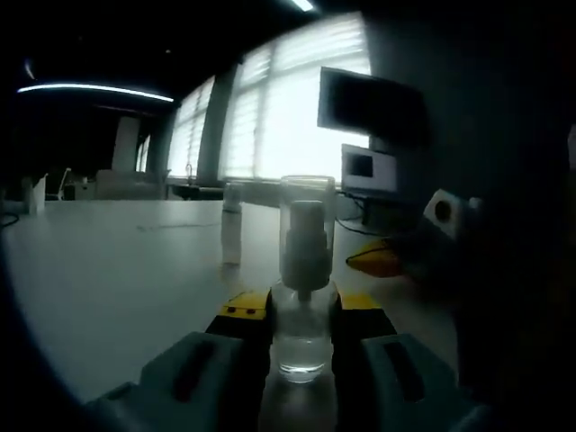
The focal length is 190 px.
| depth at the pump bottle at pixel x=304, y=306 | 82 mm |
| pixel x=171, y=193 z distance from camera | 2299 mm |
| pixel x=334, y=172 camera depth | 1377 mm |
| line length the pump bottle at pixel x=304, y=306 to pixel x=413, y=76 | 1392 mm |
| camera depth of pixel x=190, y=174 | 2850 mm |
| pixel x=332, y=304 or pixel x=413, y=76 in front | Pixel x=332, y=304 |
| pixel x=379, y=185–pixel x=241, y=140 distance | 1631 mm |
